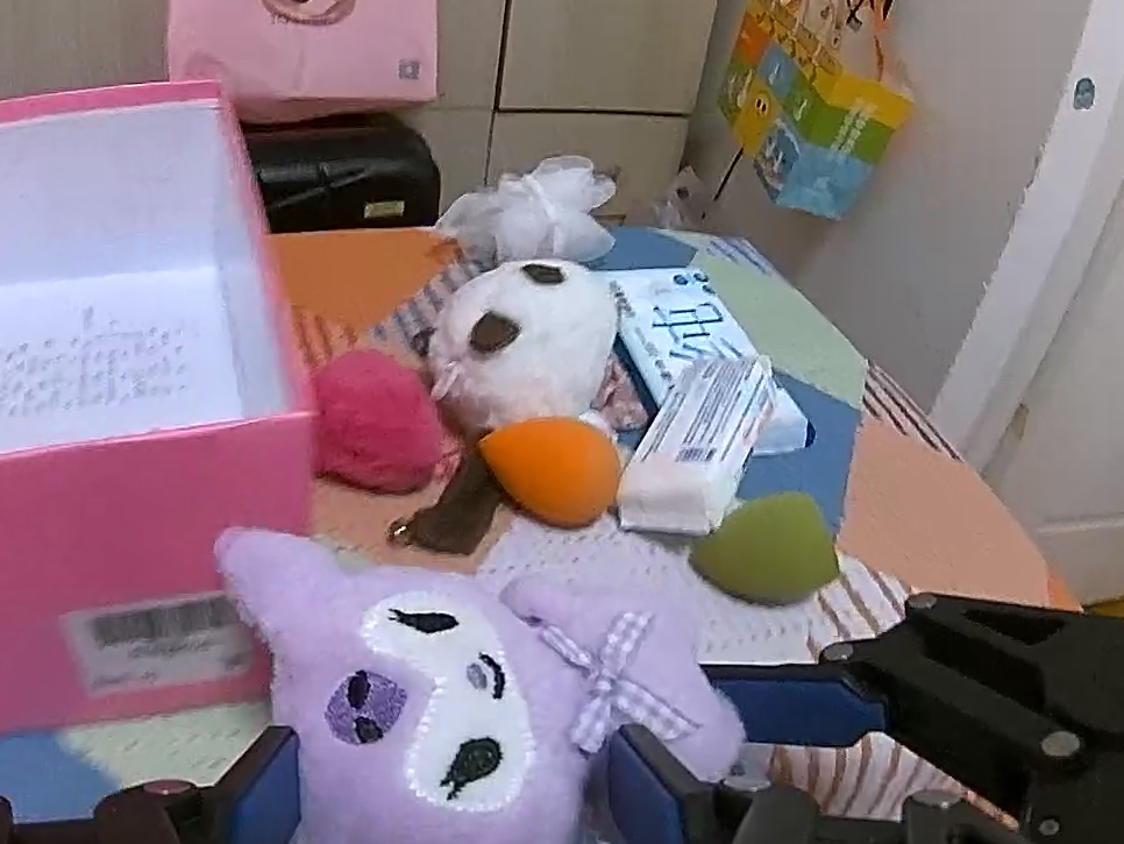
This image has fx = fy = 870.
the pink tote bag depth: 0.85 metres
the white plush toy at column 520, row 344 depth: 0.33 metres
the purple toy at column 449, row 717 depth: 0.15 metres
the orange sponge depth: 0.32 metres
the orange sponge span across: 0.04 metres
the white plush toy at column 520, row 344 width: 0.08 metres
